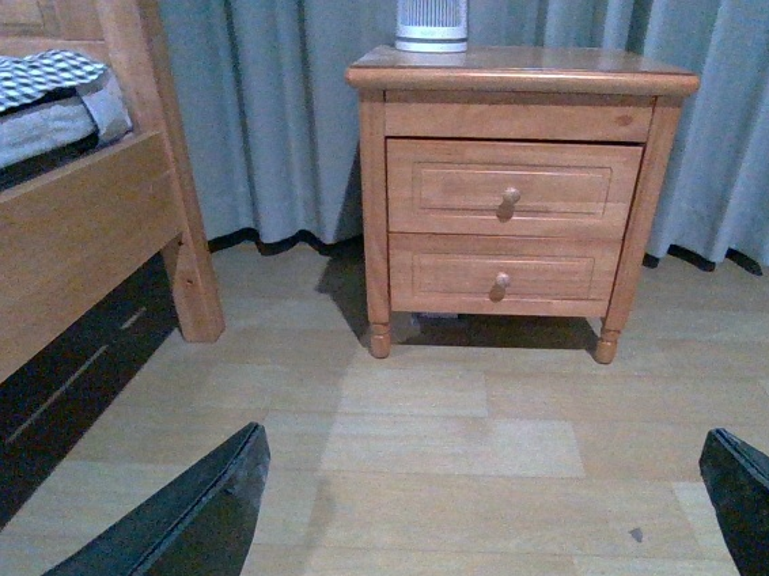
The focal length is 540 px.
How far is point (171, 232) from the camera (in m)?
0.819
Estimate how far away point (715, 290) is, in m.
1.259
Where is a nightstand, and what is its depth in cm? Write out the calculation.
Position in the image: (514, 162)
Edges: (363, 199), (655, 208)
Size in the image = sqrt((655 - 363)^2 + (208 - 199)^2) = 292 px
True size: about 44.1 cm
Depth = focal length * true size / size in the image = 540 * 44.1 / 292 = 81.6 cm
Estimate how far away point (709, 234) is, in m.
1.272
